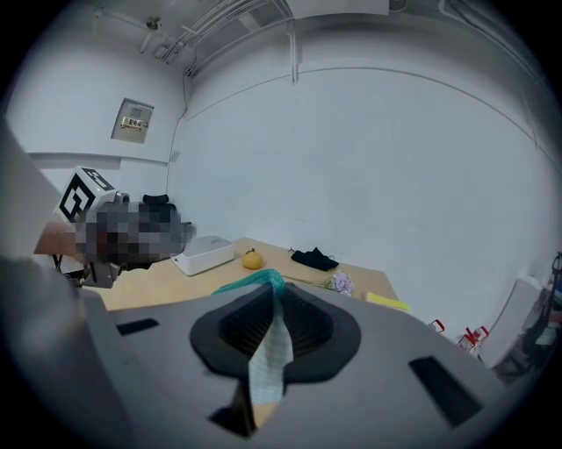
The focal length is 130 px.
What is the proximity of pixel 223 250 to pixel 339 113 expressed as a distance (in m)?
1.027

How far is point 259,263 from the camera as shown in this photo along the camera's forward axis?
1.939 ft

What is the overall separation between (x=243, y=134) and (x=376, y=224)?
115.9 cm

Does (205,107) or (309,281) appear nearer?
(309,281)

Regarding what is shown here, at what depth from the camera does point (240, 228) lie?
41.70 inches

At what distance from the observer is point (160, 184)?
141.5cm

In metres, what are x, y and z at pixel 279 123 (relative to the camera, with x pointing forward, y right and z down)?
(0.835, -0.006, -0.684)

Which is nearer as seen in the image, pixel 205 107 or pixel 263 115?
pixel 263 115

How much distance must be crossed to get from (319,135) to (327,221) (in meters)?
0.539

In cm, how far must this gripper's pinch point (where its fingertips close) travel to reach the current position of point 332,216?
72.2

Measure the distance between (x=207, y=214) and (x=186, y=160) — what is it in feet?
2.643

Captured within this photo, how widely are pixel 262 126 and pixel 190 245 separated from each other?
0.940m

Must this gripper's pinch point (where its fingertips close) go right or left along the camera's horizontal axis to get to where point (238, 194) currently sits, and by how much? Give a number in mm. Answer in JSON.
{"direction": "left", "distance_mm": 331}

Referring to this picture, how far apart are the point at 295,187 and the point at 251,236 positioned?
50.2 centimetres

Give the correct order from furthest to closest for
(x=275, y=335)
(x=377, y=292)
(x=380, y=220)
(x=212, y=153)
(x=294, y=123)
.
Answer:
1. (x=212, y=153)
2. (x=294, y=123)
3. (x=380, y=220)
4. (x=377, y=292)
5. (x=275, y=335)

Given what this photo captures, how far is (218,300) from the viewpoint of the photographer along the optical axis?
7.3cm

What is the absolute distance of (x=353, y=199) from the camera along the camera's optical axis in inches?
27.36

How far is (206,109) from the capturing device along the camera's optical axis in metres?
1.175

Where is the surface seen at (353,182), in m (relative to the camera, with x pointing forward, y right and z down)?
(0.686, 0.413, -0.202)

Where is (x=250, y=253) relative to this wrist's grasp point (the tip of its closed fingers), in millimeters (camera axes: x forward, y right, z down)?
(489, -131, 111)

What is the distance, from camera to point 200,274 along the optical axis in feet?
1.542

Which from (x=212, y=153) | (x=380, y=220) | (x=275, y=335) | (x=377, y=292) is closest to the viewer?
(x=275, y=335)

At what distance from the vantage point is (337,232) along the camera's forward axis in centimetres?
74.8

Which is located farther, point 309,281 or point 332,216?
point 332,216

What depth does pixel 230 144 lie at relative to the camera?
3.410 feet

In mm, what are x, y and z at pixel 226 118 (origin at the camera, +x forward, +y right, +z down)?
(1049, -522, -958)

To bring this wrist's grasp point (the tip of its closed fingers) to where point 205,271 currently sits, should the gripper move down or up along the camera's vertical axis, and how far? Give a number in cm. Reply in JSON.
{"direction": "down", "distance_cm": 17.1}
